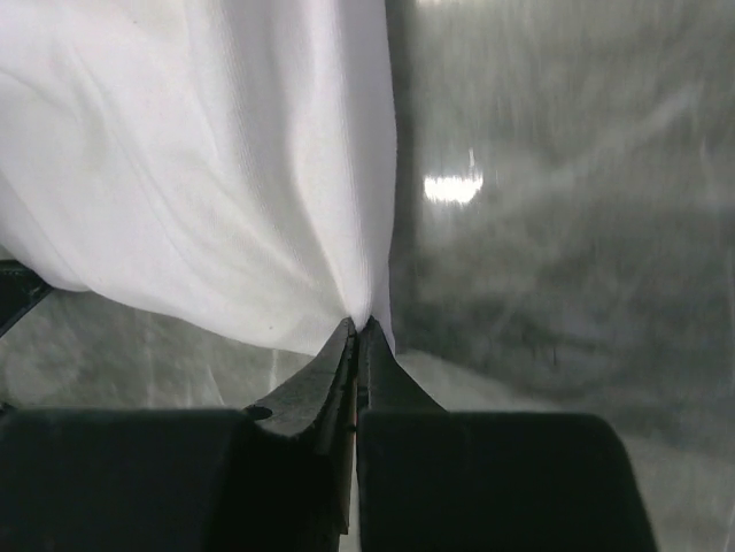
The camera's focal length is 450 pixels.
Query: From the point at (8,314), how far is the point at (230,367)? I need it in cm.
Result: Estimated: 12.7 cm.
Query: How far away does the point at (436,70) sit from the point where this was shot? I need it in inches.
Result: Estimated at 4.3 in.
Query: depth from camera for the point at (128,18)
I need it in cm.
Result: Roughly 13.9 cm.
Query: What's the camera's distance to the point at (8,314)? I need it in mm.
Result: Looks like 233 mm.
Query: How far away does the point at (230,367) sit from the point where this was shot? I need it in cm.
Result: Looks like 21.2 cm.
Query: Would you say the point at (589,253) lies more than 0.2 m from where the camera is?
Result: no
